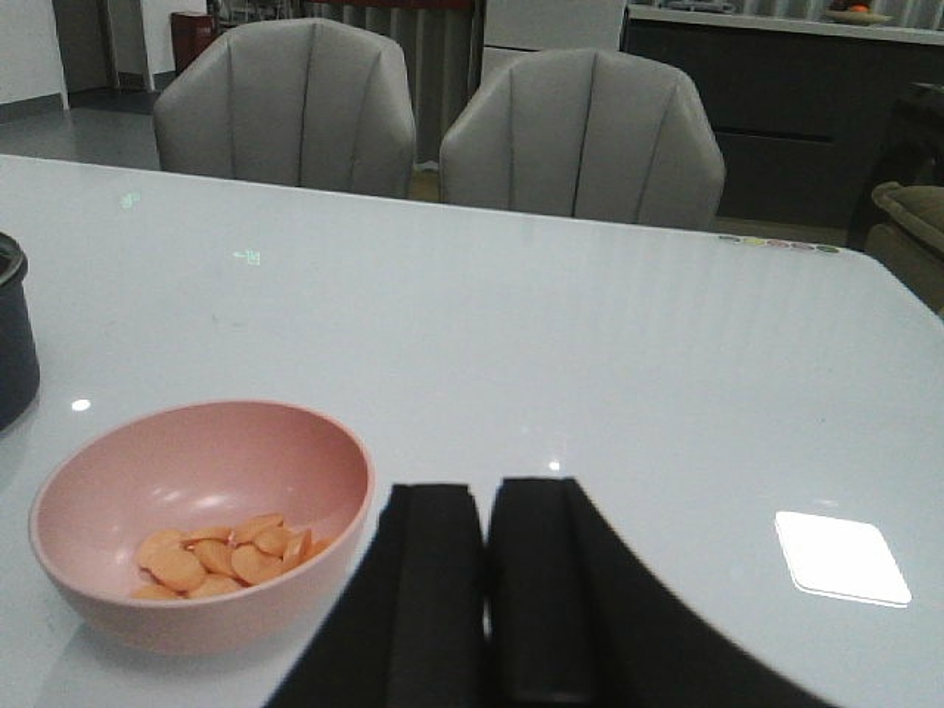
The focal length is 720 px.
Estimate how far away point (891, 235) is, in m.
1.43
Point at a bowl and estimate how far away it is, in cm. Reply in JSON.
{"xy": [221, 463], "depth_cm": 38.1}
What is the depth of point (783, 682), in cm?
7.0
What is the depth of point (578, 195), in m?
1.29
